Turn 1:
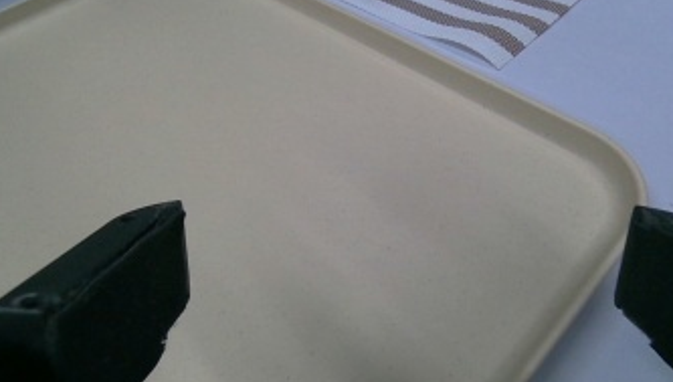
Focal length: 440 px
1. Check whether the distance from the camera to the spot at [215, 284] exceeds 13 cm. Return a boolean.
true
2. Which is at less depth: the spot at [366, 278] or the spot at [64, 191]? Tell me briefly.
the spot at [366, 278]
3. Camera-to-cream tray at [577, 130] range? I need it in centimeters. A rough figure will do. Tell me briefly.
That's 17 cm.
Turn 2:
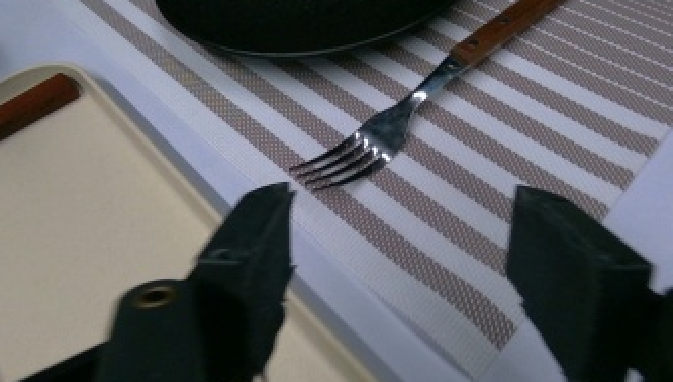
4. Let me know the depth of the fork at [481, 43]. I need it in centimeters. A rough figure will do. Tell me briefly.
Roughly 23 cm.
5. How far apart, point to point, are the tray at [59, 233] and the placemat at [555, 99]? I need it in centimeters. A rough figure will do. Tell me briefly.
Roughly 25 cm.
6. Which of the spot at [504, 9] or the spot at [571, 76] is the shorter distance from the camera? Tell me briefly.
The spot at [571, 76] is closer.
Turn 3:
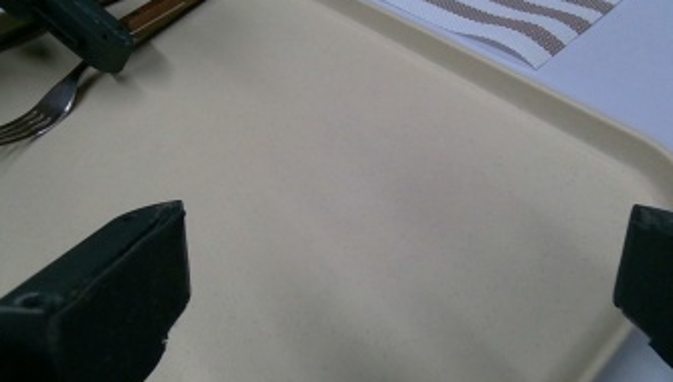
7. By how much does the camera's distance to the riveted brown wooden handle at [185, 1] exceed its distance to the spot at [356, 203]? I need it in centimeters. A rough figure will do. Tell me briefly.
Estimated 11 cm.
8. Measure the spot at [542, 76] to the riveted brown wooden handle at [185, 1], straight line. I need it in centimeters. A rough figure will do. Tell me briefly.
Roughly 22 cm.
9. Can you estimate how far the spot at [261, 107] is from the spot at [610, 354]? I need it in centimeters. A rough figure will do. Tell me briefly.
Roughly 17 cm.
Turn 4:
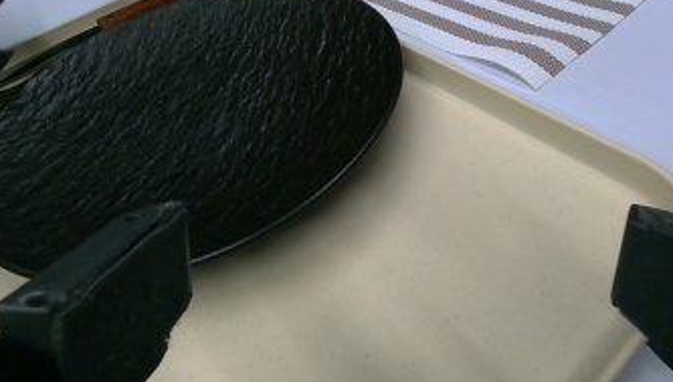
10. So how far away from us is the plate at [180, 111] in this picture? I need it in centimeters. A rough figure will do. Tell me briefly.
Maybe 23 cm.
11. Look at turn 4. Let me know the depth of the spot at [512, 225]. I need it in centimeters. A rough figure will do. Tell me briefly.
Roughly 16 cm from the viewpoint.
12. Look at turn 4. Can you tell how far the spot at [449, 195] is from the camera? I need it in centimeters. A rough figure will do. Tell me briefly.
Its depth is about 17 cm.
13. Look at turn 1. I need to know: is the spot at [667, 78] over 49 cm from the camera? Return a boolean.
false
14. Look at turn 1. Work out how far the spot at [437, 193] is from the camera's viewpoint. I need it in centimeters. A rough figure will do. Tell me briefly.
Roughly 18 cm from the viewpoint.
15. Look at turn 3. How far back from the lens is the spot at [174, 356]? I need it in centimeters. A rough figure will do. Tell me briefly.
That's 15 cm.
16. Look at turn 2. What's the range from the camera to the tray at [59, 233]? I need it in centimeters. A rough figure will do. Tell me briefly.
The tray at [59, 233] sits about 21 cm away.
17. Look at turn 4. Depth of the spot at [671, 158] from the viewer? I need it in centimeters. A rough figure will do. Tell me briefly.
Depth: 17 cm.
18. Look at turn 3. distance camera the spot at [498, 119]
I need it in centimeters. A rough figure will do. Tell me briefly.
The spot at [498, 119] sits about 18 cm away.
